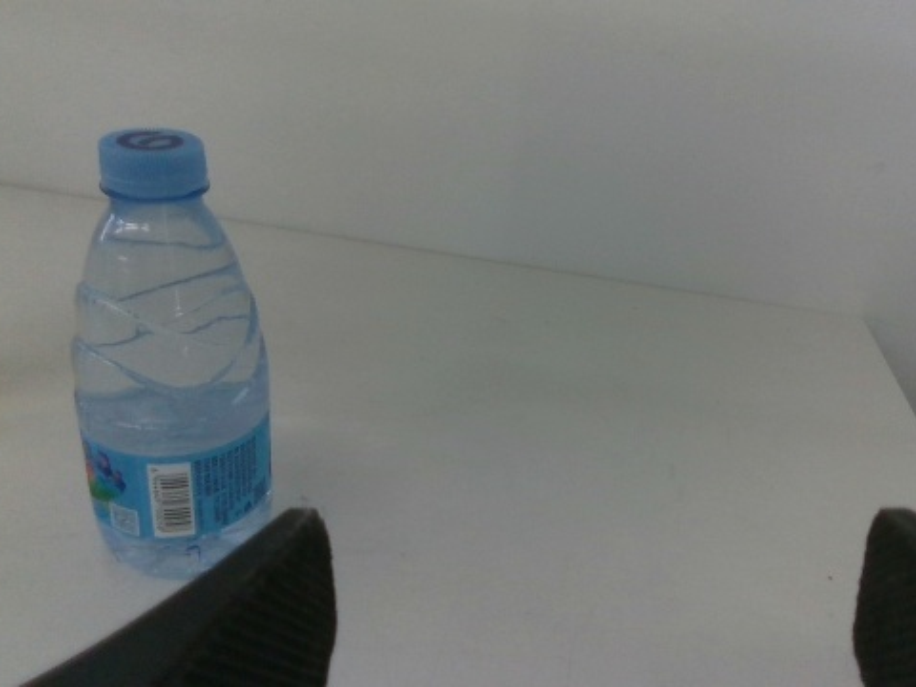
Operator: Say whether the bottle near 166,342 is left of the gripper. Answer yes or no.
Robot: yes
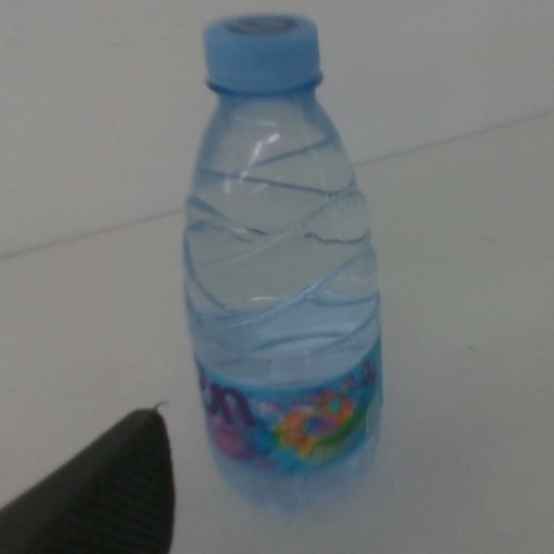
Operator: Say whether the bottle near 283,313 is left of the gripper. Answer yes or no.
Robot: yes
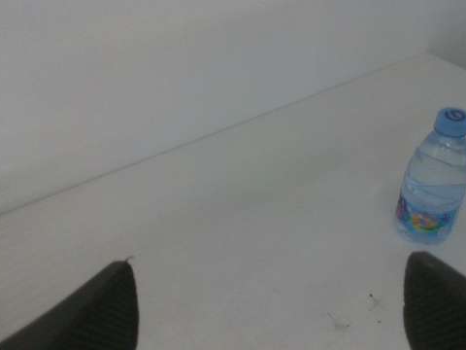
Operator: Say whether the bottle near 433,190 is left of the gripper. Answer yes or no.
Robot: no
